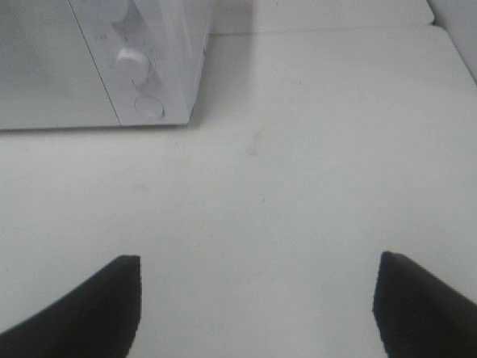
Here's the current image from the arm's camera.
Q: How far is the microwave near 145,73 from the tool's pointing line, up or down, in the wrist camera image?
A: Should be 2.0 cm up.
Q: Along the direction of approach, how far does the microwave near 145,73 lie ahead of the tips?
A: 36.7 cm.
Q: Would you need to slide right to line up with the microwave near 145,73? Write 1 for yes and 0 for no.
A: 0
